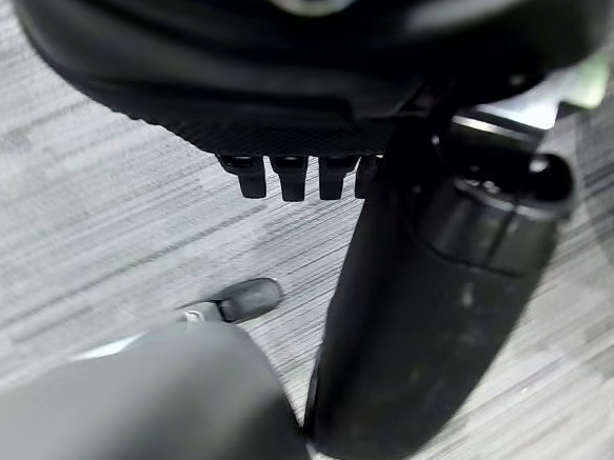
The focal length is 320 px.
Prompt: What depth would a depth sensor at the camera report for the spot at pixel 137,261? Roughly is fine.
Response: 0.56 metres.

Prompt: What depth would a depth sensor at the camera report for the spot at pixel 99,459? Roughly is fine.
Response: 0.08 metres.

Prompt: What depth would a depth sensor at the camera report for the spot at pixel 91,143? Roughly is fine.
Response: 0.56 metres.

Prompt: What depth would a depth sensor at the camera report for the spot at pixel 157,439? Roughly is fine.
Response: 0.08 metres.

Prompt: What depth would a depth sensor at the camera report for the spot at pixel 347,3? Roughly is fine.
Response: 0.04 metres.

